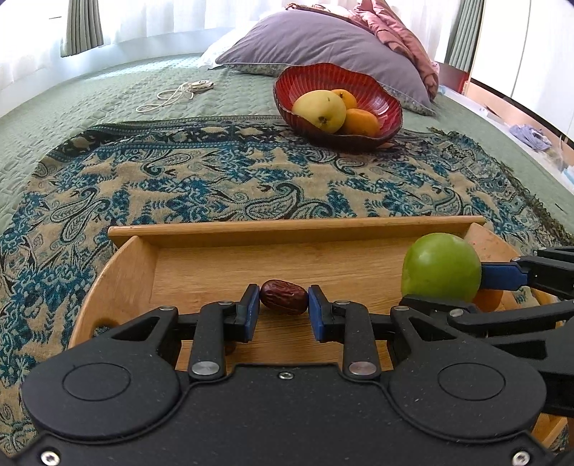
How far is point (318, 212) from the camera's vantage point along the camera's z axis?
0.26m

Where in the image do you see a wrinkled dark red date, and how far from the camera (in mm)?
(283, 302), 146 mm

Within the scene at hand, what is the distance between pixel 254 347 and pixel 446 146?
0.52 metres

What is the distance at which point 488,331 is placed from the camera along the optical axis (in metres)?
0.08

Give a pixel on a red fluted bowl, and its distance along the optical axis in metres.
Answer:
(385, 104), 0.409 metres

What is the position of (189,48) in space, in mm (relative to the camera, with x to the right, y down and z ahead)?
(-514, -946, 1138)

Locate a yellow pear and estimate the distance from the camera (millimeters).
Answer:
(319, 109), 340 millimeters

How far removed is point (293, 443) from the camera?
37 mm

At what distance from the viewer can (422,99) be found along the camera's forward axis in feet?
2.09

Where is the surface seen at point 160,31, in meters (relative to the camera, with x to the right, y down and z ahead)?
(-0.664, -1.030, 1.026)

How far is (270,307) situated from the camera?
6.01 inches

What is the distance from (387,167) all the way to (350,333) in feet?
1.04

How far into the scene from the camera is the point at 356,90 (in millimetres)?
430

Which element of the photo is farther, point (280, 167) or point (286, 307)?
point (280, 167)

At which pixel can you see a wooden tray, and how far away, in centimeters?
[294,229], 20.3 centimeters

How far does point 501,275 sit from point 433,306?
6.4 cm

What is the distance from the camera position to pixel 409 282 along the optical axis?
0.15 metres

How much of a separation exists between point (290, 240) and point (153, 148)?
0.770ft

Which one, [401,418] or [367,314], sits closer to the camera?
[401,418]

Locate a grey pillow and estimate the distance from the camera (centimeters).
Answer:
[323, 43], 65.0 centimeters

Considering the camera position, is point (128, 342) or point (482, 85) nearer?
point (128, 342)

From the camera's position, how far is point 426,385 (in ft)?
0.16
